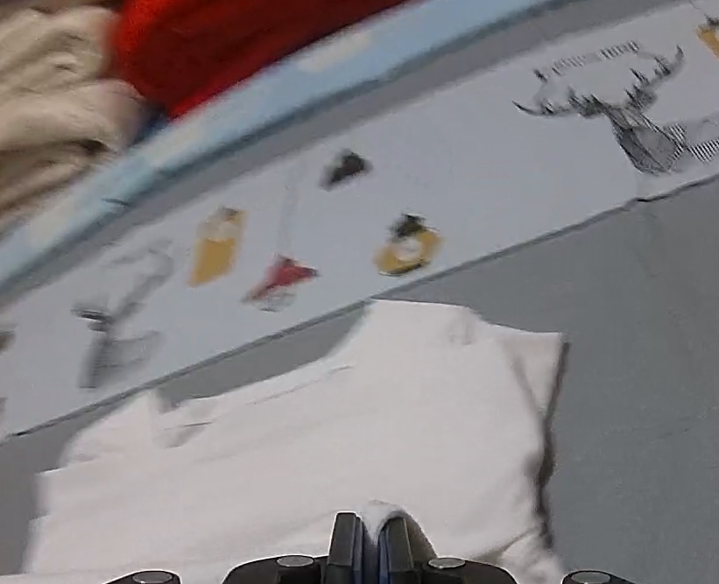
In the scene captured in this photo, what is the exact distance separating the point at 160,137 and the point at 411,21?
453 mm

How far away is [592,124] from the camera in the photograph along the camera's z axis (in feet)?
1.875

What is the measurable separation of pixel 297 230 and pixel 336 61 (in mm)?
353

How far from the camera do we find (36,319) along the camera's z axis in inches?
35.50

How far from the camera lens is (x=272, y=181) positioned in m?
0.798

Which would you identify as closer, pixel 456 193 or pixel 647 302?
pixel 647 302

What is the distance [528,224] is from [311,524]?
29.1cm

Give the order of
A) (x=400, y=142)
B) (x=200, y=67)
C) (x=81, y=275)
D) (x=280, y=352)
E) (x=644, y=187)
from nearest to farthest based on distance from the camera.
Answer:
(x=644, y=187) < (x=280, y=352) < (x=400, y=142) < (x=81, y=275) < (x=200, y=67)

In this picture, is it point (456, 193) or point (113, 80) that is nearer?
point (456, 193)

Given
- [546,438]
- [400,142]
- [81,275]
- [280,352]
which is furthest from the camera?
[81,275]

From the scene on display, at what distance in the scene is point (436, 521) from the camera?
1.234 feet

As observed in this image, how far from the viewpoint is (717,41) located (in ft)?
1.880

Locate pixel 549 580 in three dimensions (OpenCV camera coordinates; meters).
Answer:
(0.101, 0.151, 0.313)

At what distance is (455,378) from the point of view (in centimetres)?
44.7

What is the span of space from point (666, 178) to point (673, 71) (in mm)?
168

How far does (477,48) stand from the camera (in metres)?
0.784

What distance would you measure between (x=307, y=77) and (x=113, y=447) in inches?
23.27

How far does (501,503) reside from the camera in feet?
1.194

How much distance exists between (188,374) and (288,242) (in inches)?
6.77

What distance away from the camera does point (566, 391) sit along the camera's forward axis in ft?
1.313

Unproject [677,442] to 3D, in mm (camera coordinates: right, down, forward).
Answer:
(183, 82, 338)

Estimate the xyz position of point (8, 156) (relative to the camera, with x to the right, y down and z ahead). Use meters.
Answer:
(-0.676, -0.282, 1.128)

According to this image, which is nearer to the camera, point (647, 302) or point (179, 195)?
point (647, 302)
